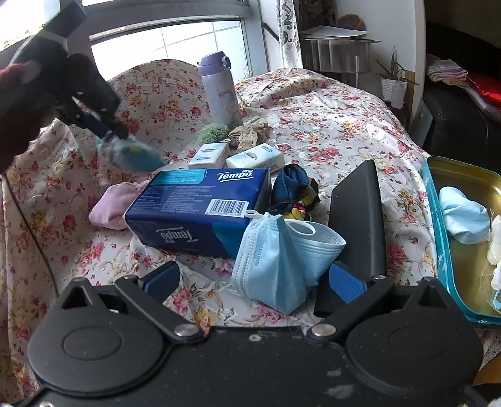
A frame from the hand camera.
Does the light blue face mask miss out on being the less distant of it and the purple bottle at (219, 91) from the lens?
Answer:
no
If this photo were rotated 180 degrees, would the pink cloth at (114, 202) end up right of centre?
Answer:
yes
If the pink cloth at (114, 202) were nudged toward the picture's centre line, which way would it travel, right or left?
Answer:
right
